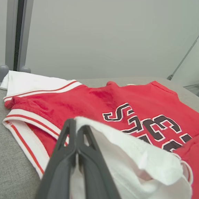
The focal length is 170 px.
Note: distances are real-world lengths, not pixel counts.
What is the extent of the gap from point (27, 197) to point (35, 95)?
0.465ft

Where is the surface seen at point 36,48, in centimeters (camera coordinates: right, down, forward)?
(-22.0, -17.9, 58.1)

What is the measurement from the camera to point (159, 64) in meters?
1.103

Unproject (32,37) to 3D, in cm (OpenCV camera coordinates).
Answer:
(-22.1, -20.7, 55.2)

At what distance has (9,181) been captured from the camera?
0.476ft

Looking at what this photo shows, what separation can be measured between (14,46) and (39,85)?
35.2 centimetres

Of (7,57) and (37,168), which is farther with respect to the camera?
(7,57)

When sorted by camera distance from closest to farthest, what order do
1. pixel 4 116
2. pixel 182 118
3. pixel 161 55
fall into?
pixel 4 116 → pixel 182 118 → pixel 161 55

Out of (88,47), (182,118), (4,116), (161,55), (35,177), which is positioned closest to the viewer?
(35,177)

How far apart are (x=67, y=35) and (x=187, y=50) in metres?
0.892

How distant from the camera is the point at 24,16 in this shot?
1.646ft

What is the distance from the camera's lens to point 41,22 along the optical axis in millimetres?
539

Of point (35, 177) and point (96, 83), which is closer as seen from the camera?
point (35, 177)

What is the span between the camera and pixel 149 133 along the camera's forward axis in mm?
262

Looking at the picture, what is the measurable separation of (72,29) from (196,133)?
1.698 feet

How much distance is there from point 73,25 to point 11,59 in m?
0.251

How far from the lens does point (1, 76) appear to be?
1.824ft

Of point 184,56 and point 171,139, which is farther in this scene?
point 184,56

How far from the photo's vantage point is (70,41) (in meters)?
0.644

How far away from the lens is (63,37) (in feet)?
2.024

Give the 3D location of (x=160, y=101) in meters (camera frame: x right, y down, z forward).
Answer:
(0.132, 0.006, 0.378)

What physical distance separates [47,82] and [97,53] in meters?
0.505

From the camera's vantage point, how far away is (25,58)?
581 millimetres
